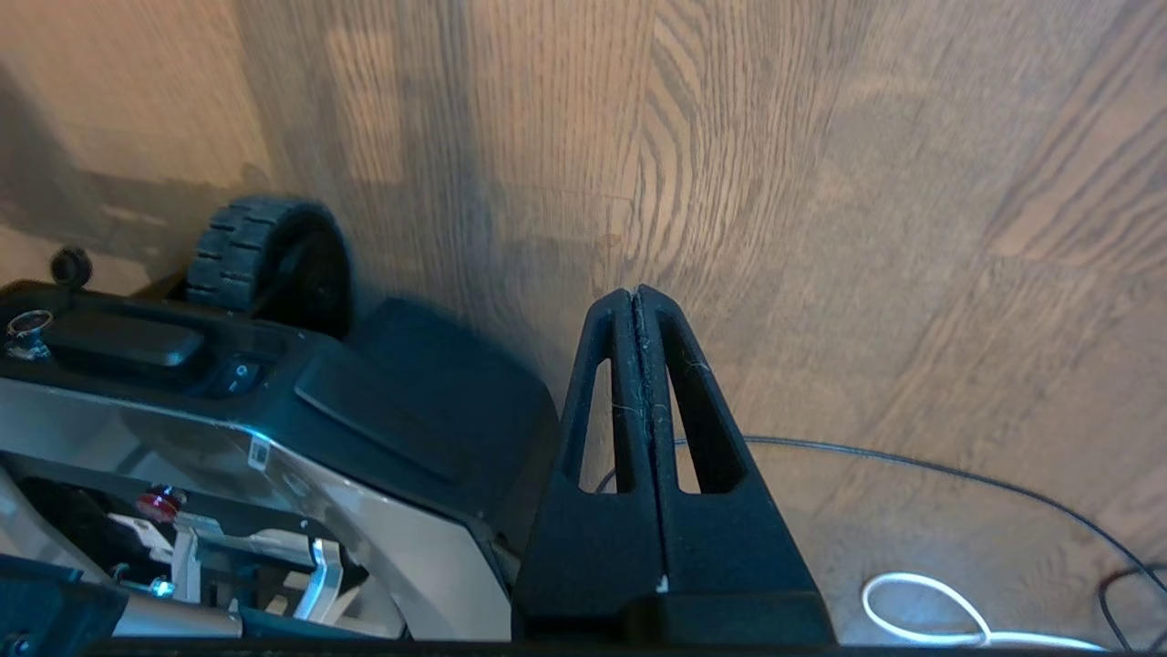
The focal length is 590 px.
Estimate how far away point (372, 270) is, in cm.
55.2
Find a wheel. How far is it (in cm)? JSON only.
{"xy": [269, 270], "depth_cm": 43.3}
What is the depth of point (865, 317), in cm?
46.9
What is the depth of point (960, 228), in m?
0.41
